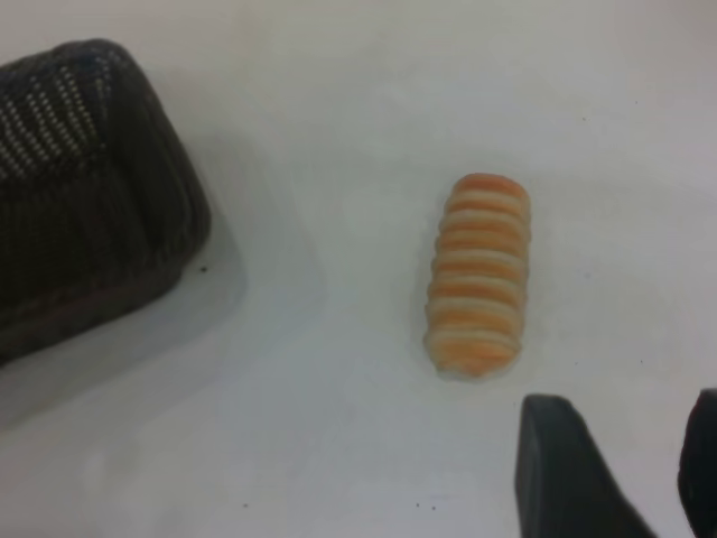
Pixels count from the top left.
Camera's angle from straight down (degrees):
28
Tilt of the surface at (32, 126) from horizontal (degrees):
70
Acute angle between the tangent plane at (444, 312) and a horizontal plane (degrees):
29
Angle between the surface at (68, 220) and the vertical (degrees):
60
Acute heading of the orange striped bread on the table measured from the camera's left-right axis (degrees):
80
